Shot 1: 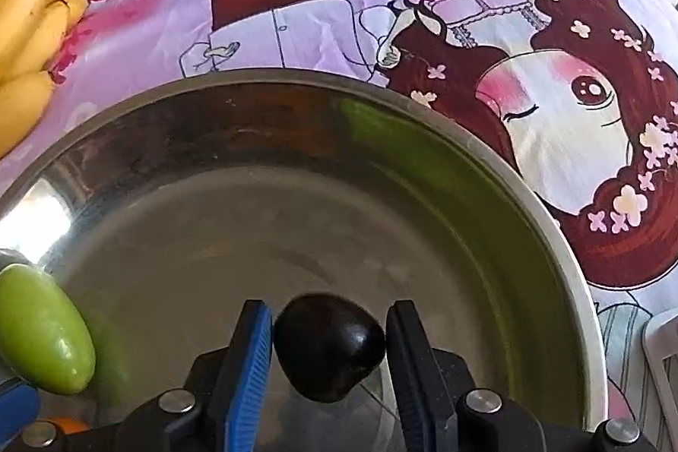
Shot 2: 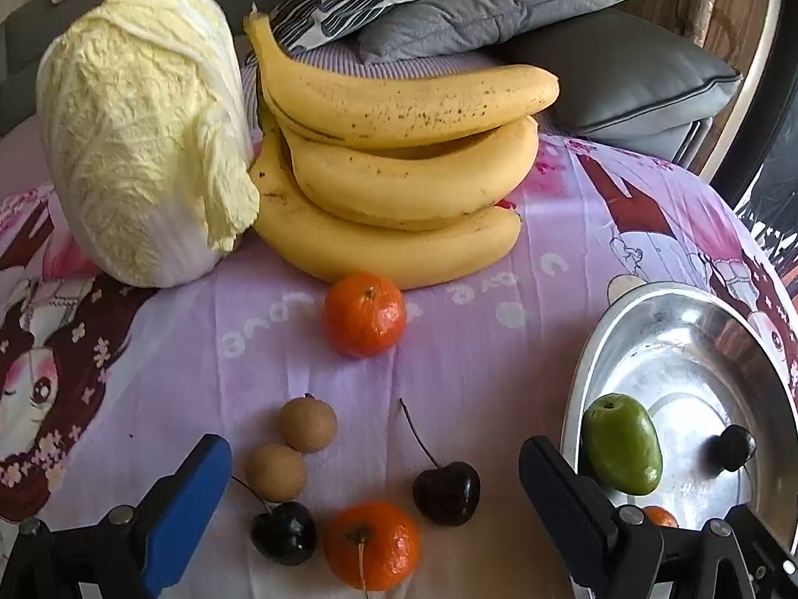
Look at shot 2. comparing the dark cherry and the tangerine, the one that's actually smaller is the dark cherry.
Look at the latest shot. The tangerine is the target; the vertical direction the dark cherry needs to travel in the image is up.
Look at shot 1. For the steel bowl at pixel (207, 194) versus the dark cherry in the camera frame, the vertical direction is up.
